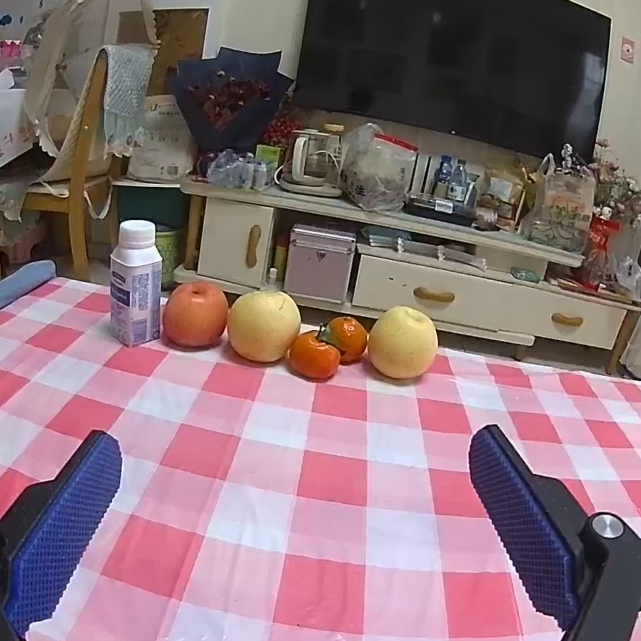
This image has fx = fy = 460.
The real width of the fruit @ (404, 342) is roughly 3.0 inches.
The distance between the lens and the bottle @ (137, 258) is 18.0 inches.
The fruit @ (404, 342) lies at roughly 19.1 inches from the camera.
